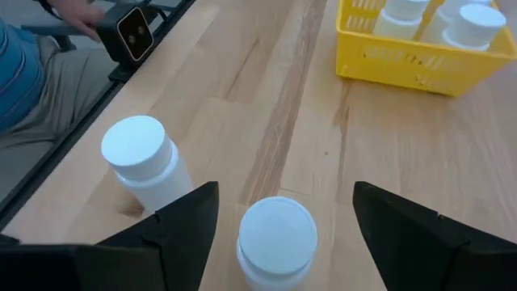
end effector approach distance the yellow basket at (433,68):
0.157 m.
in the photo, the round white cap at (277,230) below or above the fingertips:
Below.
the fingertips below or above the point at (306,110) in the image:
Below.
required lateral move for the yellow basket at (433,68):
Right.
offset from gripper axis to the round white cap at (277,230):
Left 0.002 m / down 0.022 m.
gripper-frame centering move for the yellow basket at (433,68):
Right 0.151 m / up 0.039 m.
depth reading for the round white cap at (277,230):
0.120 m.
